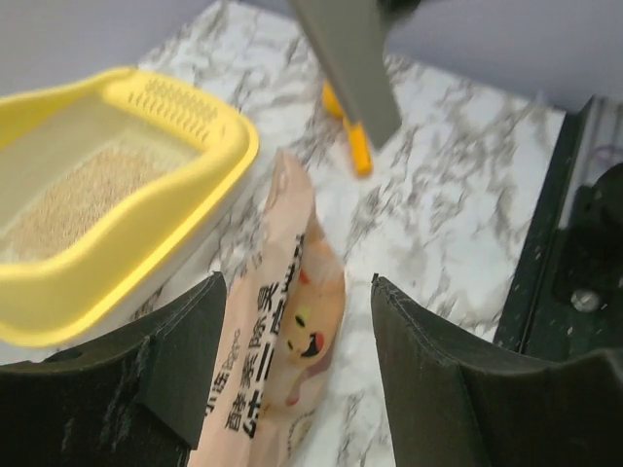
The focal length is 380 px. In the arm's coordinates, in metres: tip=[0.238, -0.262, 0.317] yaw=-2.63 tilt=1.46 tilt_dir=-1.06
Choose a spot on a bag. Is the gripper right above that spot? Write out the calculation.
Bag: pixel (288, 365)
Where the gripper would land: (307, 396)
Error right in the image ≈ -0.015 m
Error up in the image ≈ 0.019 m
Image right, in the arm's axes = (cos(yaw), sin(yaw)) = (cos(-2.63), sin(-2.63)) = (-0.872, -0.490)
Image up, in the arm's axes = (-sin(yaw), cos(yaw)) = (0.490, -0.872)
Move = error right × image right + error up × image up = -0.015 × (-0.872, -0.490) + 0.019 × (0.490, -0.872) = (0.022, -0.009) m
Goal = tip + move = (0.238, -0.262) + (0.022, -0.009) = (0.260, -0.271) m
Distance to move = √(0.022² + (-0.009)²) = 0.024 m
Lined up (within 0.02 m)? 0.024 ≥ 0.02, so no
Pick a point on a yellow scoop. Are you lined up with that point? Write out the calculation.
Yellow scoop: pixel (91, 284)
Where the gripper would land: (307, 396)
Error right in the image ≈ -0.199 m
Error up in the image ≈ 0.091 m
Image right, in the arm's axes = (cos(yaw), sin(yaw)) = (cos(-2.63), sin(-2.63)) = (-0.872, -0.490)
Image up, in the arm's axes = (-sin(yaw), cos(yaw)) = (0.490, -0.872)
Move = error right × image right + error up × image up = -0.199 × (-0.872, -0.490) + 0.091 × (0.490, -0.872) = (0.218, 0.018) m
Goal = tip + move = (0.238, -0.262) + (0.218, 0.018) = (0.456, -0.244) m
Distance to move = √(0.218² + 0.018²) = 0.219 m
Lined up (within 0.02 m)? 0.219 ≥ 0.02, so no
